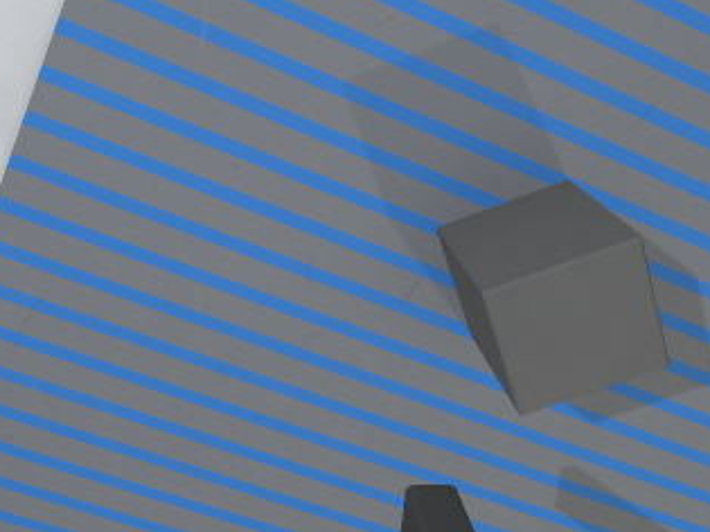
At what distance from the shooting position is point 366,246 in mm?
261

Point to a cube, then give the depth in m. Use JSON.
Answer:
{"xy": [555, 296], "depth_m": 0.227}

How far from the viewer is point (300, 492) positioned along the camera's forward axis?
1.000 ft

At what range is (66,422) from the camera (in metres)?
0.271

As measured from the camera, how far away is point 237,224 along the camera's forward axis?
248 mm

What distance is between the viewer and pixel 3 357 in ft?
0.835

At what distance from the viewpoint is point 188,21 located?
0.705 feet
